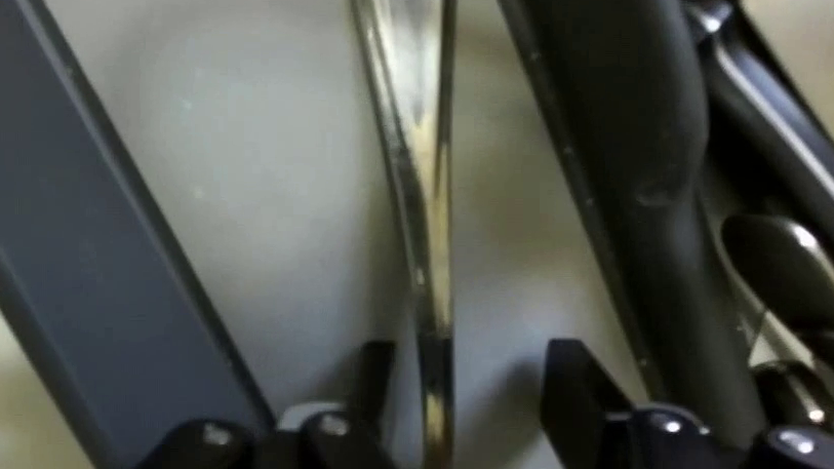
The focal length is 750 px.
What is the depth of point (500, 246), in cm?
16.8
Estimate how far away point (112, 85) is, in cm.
15.2
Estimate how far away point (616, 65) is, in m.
0.14
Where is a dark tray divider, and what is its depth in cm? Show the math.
Location: (613, 141)
Opposite edges: (576, 203), (705, 154)
Span in the image = √((705 - 576)² + (203 - 154)²) = 138 px
Actual span ≈ 2.9 cm
Distance = focal length × actual span / span in the image = 750 × 2.9 / 138 = 15.8 cm
